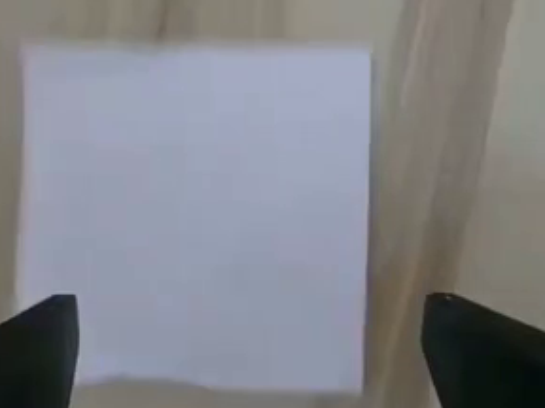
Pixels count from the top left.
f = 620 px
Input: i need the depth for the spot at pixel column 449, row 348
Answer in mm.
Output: 99 millimeters
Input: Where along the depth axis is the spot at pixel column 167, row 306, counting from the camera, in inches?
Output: 5.4 inches
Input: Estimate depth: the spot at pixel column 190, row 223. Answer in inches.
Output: 5.4 inches
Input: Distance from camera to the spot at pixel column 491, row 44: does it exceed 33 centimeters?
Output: No
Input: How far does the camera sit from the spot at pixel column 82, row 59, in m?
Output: 0.137 meters
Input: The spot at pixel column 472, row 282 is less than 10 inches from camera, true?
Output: Yes
